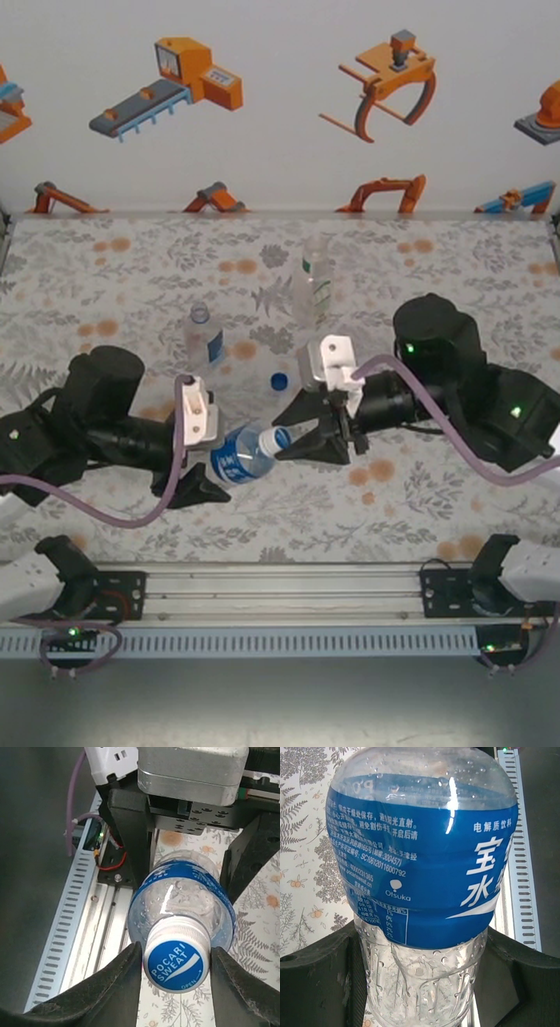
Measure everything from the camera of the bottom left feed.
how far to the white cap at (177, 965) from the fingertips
0.5 inches
